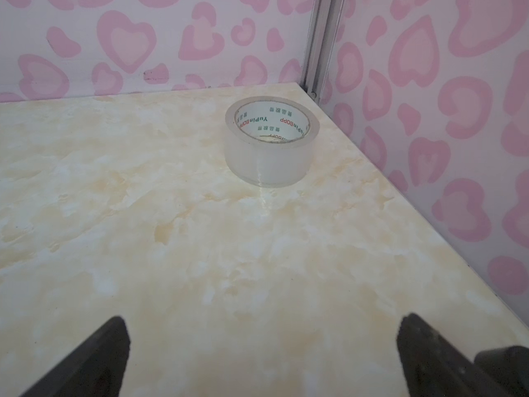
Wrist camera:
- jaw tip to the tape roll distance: 26.6 cm.
